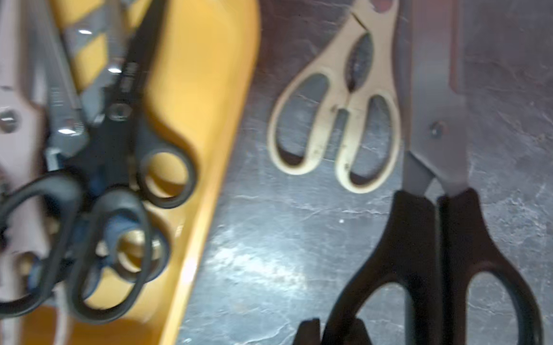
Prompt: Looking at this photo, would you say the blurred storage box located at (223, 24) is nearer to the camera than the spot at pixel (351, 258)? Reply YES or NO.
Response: YES

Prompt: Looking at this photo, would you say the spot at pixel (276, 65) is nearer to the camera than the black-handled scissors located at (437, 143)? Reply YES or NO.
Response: NO

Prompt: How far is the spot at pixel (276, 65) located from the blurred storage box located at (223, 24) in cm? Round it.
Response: 4

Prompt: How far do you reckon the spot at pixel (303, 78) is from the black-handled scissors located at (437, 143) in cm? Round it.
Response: 13

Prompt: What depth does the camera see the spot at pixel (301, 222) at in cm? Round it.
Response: 22

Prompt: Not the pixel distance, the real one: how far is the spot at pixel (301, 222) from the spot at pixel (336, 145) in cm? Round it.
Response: 5

